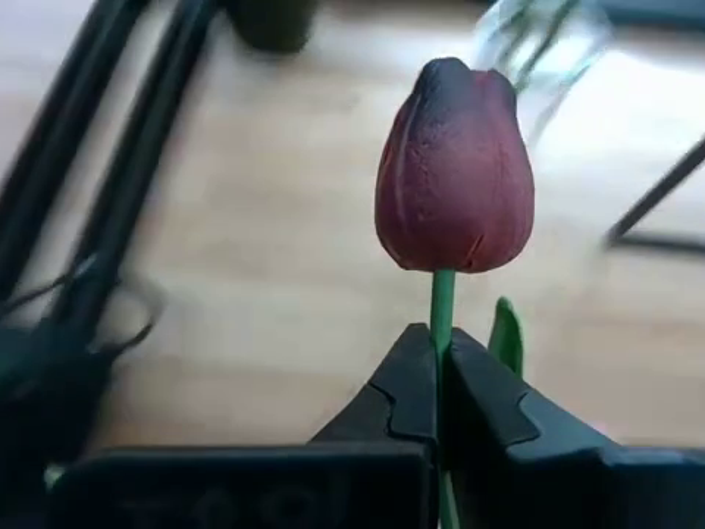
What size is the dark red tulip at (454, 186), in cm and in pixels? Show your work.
Physical span ≈ 4.3 cm
Endpoints: (452, 267), (459, 60)
Span in pixels = sqrt((459 - 452)^2 + (267 - 60)^2) = 207 px
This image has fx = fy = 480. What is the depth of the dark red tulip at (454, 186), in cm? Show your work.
Depth = focal length * physical span / span in pixels = 480 * 4.3 / 207 = 10.0 cm
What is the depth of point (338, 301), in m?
0.286
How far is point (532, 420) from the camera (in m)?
0.065
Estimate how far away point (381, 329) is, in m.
0.281
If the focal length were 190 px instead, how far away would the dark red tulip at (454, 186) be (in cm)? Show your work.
Depth = focal length * physical span / span in pixels = 190 * 4.3 / 207 = 3.9 cm
